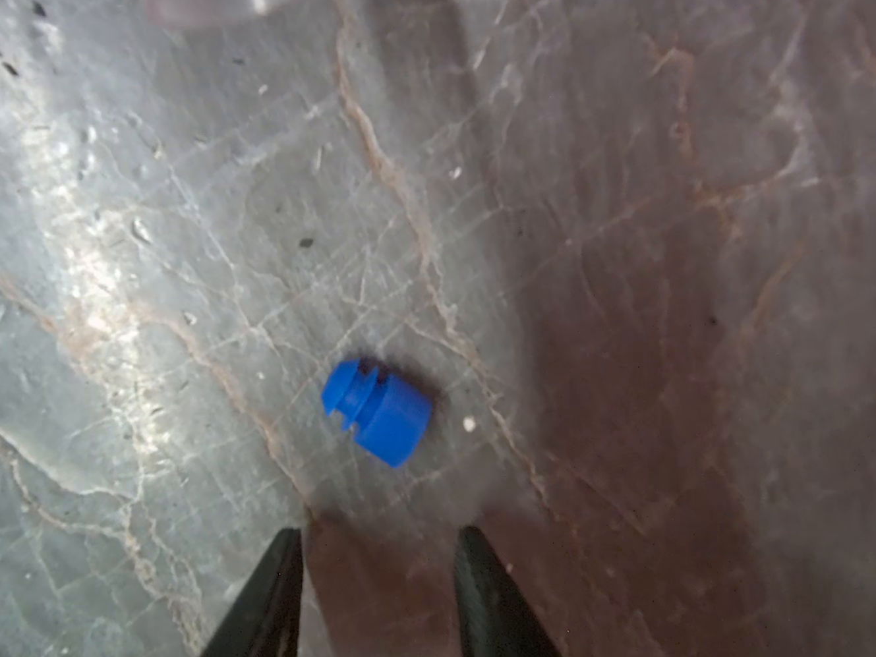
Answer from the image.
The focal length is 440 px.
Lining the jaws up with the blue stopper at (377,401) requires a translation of 0.000 metres right and 0.033 metres up.
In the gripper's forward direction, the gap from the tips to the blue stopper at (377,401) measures 0.009 metres.
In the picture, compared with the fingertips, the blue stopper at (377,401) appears higher.
